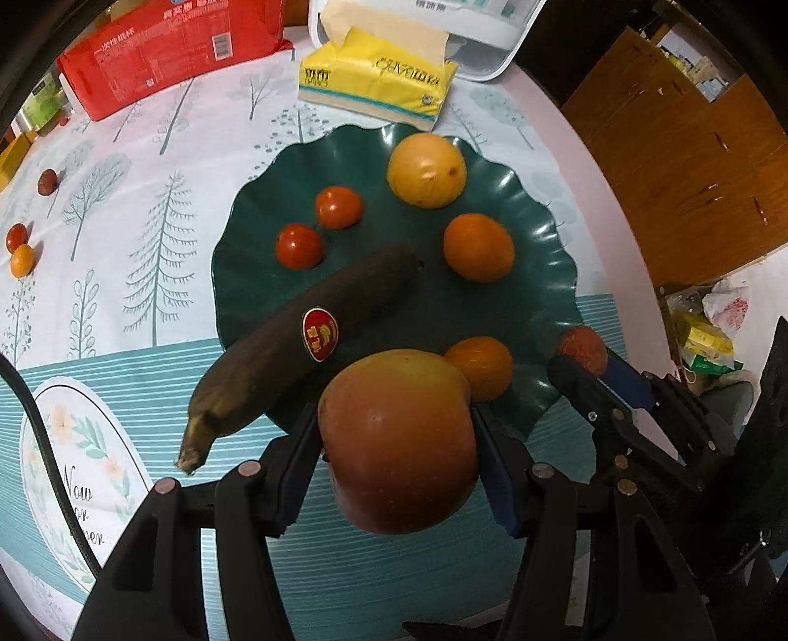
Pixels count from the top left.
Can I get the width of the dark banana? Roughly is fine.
It measures about 3 centimetres.
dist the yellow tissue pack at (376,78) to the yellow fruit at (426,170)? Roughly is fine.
approx 12 centimetres
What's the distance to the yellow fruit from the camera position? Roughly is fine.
Around 17 centimetres.
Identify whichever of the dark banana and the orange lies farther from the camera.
It would be the orange.
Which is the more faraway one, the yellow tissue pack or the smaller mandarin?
The more distant is the yellow tissue pack.
